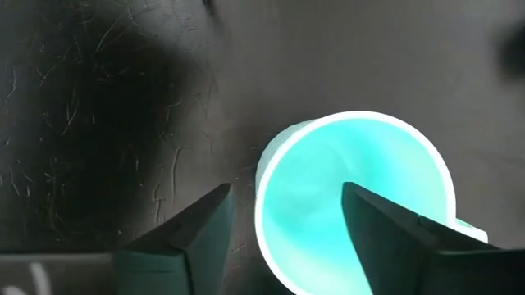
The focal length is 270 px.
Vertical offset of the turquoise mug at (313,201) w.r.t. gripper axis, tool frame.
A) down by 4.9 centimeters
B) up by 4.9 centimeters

A

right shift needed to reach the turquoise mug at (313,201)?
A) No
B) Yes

B

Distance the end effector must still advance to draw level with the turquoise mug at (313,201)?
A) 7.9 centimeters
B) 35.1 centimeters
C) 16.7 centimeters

A

